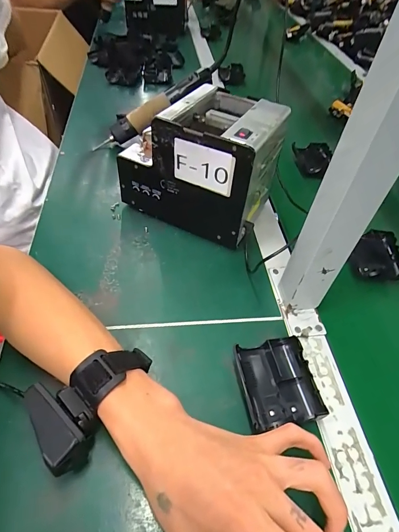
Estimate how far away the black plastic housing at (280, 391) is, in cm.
32.1
